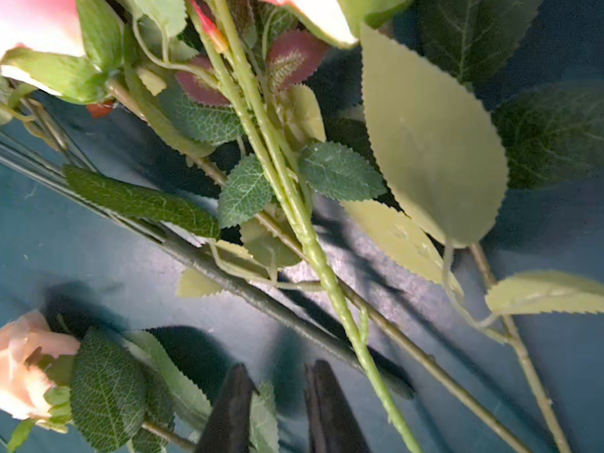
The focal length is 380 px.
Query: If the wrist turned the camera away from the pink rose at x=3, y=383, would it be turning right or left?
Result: Right
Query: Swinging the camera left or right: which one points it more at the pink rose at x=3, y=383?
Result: Left
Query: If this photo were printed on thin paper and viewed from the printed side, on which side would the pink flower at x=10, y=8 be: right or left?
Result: Left
